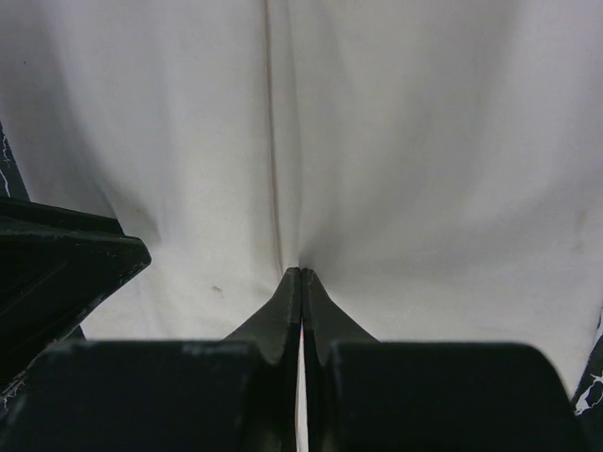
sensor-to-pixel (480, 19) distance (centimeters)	10.8
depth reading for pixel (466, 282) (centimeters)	14.3
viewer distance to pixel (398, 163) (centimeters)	13.1
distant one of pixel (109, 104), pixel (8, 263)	pixel (109, 104)
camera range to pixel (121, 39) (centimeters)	13.8
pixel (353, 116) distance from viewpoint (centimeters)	12.9
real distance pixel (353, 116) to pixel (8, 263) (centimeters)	12.4
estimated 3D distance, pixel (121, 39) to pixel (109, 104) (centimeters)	2.6
